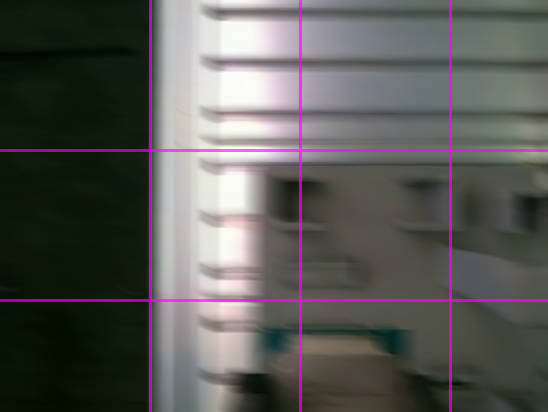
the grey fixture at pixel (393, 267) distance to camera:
371 millimetres.
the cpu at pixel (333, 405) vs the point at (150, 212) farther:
The point at (150, 212).
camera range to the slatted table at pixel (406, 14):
378 millimetres.
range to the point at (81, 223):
1233 millimetres.
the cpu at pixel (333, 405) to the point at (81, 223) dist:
1183 millimetres.
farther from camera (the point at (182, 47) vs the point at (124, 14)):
The point at (124, 14).
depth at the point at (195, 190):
386 millimetres.
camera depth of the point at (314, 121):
382 millimetres.
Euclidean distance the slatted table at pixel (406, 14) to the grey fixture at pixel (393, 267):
195 millimetres.
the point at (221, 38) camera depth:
385 millimetres.
